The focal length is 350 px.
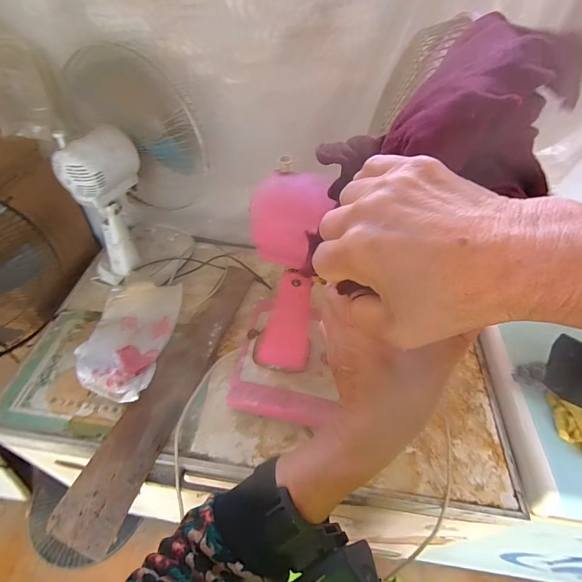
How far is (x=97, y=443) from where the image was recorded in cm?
60.0

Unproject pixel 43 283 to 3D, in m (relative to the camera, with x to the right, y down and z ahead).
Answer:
(-0.523, -0.015, 0.711)

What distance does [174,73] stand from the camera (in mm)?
692

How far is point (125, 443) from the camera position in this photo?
0.581 meters

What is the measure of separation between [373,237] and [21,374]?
2.554 feet

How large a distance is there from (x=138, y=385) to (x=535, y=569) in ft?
3.839

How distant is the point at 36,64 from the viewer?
643 millimetres

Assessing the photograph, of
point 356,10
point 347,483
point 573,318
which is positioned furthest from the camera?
point 356,10

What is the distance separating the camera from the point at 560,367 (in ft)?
0.613

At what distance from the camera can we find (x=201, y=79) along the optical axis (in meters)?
0.699

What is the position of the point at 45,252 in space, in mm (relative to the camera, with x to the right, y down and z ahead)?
(-491, -77, 671)

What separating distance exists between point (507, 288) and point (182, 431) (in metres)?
0.594

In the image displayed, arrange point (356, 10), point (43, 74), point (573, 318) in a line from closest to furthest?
point (573, 318)
point (356, 10)
point (43, 74)

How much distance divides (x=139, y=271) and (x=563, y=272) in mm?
794

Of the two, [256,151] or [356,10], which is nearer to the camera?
[356,10]

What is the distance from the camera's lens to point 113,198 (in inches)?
26.95

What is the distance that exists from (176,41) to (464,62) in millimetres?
654

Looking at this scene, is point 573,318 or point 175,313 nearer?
point 573,318

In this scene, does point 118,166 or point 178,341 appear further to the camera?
point 178,341

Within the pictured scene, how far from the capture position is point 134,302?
29.73 inches

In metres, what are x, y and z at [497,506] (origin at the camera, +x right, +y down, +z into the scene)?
(0.340, 0.356, 0.596)

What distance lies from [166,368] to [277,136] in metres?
0.547

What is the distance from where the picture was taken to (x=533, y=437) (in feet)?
2.083
